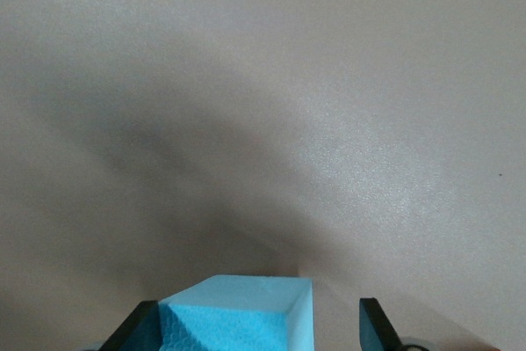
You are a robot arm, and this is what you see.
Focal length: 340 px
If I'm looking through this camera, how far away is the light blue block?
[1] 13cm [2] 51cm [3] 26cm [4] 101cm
1

